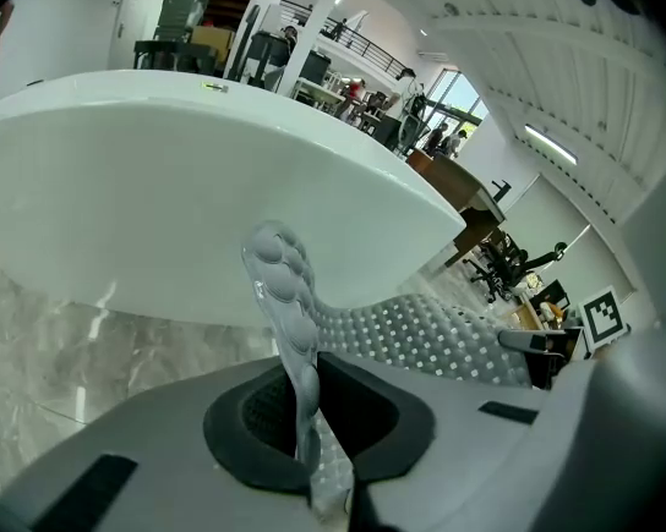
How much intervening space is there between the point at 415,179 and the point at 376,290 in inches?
14.74

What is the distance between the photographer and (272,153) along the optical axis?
174mm

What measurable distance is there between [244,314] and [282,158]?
0.450 m

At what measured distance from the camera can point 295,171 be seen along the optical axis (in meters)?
0.199

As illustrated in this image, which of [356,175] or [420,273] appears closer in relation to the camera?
[356,175]

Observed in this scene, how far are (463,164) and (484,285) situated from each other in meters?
3.988

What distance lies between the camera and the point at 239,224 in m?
0.240

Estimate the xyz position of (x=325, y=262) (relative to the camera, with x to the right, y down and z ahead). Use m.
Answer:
(-0.015, -0.007, 0.363)

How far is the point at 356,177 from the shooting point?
8.85 inches

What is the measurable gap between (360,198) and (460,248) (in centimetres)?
192.2

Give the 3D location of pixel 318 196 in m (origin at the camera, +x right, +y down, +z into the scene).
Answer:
(-0.018, -0.093, 0.235)

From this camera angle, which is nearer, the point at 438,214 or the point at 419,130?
the point at 438,214

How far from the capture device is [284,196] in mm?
223

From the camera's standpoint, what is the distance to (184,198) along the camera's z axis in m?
0.182

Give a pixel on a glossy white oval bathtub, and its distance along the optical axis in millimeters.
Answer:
(165, 184), 157 millimeters

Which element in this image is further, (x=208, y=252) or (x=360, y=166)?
(x=208, y=252)

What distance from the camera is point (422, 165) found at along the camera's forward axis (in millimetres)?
3216

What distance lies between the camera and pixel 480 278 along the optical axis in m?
2.084
